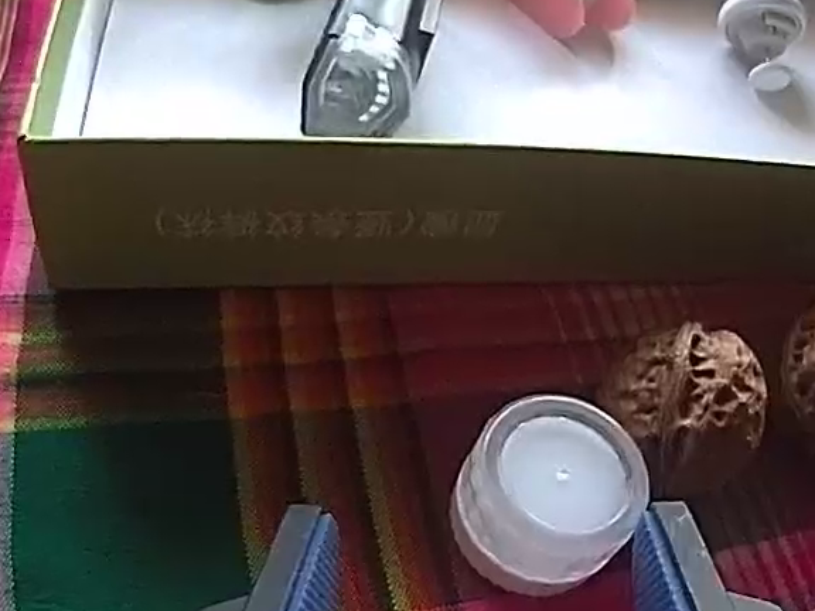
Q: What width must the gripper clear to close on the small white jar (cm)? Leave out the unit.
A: 3.1
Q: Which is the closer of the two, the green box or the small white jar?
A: small white jar
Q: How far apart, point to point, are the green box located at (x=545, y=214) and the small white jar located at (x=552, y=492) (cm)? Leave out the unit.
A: 5.2
